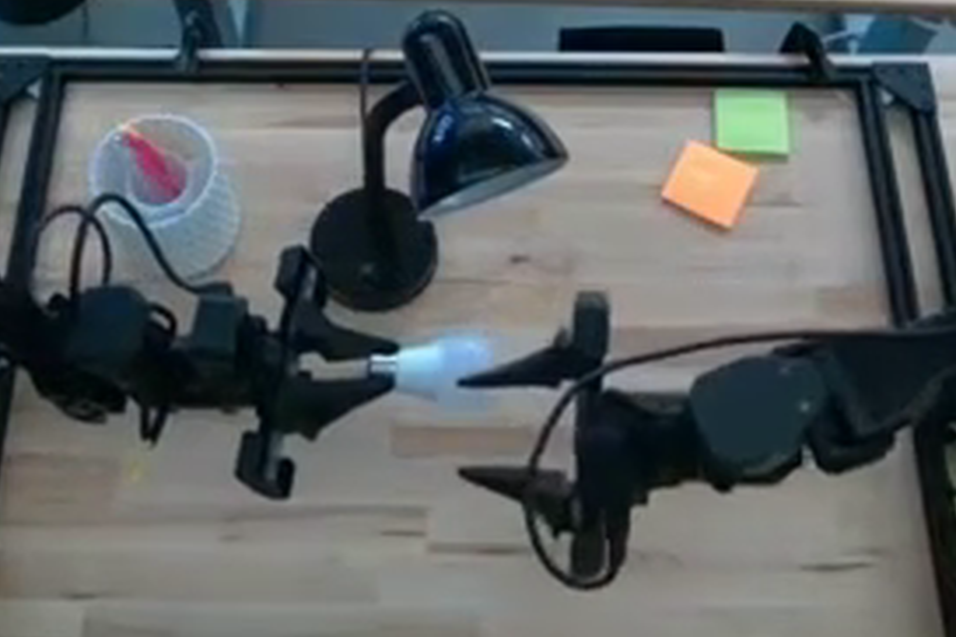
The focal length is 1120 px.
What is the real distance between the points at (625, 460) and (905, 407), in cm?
17.7
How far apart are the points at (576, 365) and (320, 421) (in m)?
0.209
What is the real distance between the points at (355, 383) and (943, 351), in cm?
37.9
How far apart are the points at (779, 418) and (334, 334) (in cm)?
32.4
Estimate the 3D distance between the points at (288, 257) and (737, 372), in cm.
34.9
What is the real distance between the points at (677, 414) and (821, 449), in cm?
8.5
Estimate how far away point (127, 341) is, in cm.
76.2
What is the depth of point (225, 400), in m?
0.811
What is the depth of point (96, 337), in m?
0.758
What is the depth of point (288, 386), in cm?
77.5
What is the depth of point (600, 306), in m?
0.688
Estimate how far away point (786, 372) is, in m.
0.620
